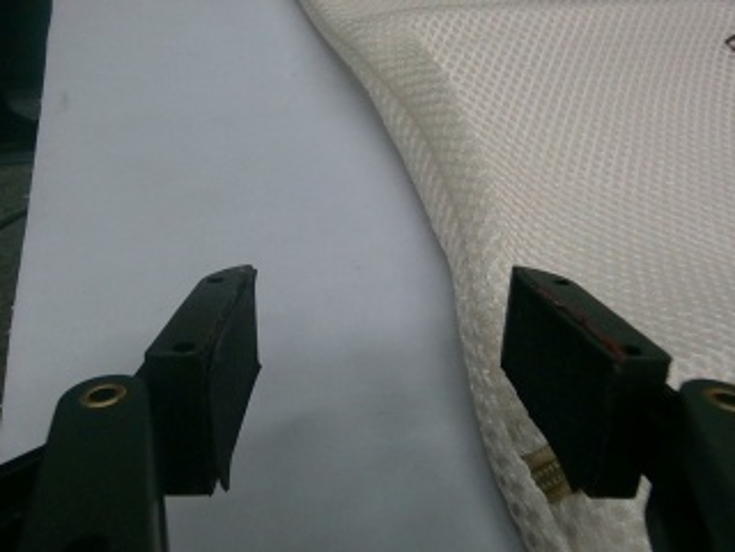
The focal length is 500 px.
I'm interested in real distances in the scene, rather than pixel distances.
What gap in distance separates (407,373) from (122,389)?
0.083 metres

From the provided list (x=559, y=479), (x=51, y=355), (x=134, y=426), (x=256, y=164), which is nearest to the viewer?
(x=134, y=426)

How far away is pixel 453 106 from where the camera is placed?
0.179 metres

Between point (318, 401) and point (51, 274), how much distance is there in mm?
91

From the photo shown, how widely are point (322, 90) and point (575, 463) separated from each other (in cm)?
17.4

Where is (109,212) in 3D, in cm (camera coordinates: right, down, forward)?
(-8.6, -2.1, 16.1)

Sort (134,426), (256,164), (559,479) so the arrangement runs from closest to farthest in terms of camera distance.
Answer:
(134,426) → (559,479) → (256,164)

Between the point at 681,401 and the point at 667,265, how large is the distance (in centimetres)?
11.0

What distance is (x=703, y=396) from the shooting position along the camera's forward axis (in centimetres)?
6.8

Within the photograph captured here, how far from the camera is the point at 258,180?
17.3 centimetres

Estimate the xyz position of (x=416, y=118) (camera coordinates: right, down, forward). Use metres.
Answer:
(0.018, -0.058, 0.184)

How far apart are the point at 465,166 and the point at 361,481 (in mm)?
104

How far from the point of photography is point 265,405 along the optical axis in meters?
0.126

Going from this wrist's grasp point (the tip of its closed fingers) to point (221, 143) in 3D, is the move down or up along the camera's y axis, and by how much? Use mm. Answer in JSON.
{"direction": "up", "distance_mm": 57}

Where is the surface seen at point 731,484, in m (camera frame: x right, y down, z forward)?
(0.038, 0.022, 0.055)

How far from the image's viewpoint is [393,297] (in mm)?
147

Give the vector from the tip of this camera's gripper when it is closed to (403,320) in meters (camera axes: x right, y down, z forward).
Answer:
(0.008, 0.005, 0.029)

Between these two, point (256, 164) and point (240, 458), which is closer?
point (240, 458)

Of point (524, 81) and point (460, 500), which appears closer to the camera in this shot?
point (460, 500)

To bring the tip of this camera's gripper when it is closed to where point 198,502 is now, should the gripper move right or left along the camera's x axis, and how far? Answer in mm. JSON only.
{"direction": "left", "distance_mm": 41}

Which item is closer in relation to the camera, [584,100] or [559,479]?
[559,479]

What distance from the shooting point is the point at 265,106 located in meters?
0.199

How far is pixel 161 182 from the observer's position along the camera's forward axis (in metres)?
0.170

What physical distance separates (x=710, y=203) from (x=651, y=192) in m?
0.020

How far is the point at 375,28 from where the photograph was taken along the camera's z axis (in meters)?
0.214

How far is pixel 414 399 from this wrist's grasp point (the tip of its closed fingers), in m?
0.031

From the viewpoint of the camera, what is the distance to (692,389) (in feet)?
0.227
